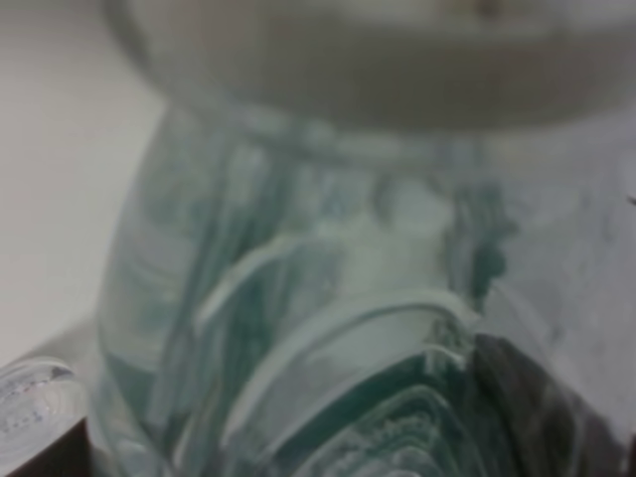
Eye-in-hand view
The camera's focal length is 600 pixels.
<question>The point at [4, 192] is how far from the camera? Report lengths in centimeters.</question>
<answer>Roughly 21.5 centimeters.</answer>
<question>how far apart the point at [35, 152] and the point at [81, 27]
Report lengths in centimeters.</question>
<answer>approx 4.7 centimeters</answer>
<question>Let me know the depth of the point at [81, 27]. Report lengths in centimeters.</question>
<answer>The point at [81, 27] sits about 20.8 centimeters away.</answer>
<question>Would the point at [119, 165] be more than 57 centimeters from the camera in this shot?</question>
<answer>No.</answer>
